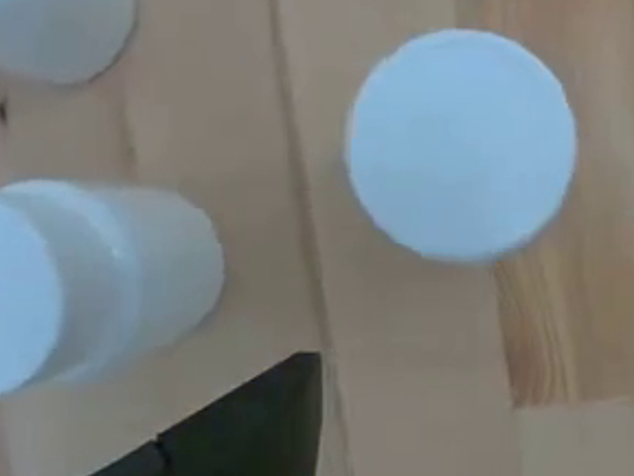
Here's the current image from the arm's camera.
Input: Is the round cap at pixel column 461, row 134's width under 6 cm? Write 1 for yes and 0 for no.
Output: 1
